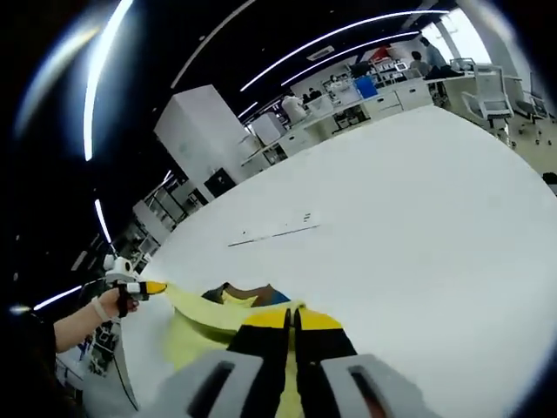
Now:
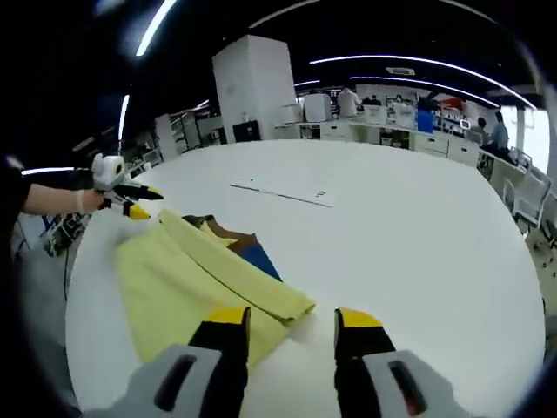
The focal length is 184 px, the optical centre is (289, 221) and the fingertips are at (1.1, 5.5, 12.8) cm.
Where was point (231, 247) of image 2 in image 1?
[255, 305]
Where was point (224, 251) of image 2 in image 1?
[251, 311]
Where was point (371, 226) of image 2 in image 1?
[363, 225]
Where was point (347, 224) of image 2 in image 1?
[342, 234]
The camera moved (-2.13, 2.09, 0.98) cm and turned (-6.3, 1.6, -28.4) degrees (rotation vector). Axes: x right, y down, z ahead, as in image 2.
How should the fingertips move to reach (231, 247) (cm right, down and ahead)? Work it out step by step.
In image 1: (255, 305)
Lens distortion: too large to triangulate
Estimated depth ≈ 23.4 cm
Right of the camera ≈ -7.7 cm
Down from the camera ≈ 3.5 cm
Offset = (right, down, depth) - fingertips = (-7.7, 3.5, 23.4) - (1.1, 5.5, 12.8) = (-8.8, -2.0, 10.6) cm
Between the fingers? no
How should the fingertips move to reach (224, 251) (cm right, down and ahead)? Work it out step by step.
In image 1: (251, 311)
Lens distortion: too large to triangulate
Estimated depth ≈ 22.2 cm
Right of the camera ≈ -8.3 cm
Down from the camera ≈ 3.8 cm
Offset = (right, down, depth) - fingertips = (-8.3, 3.8, 22.2) - (1.1, 5.5, 12.8) = (-9.4, -1.7, 9.4) cm
Between the fingers? no
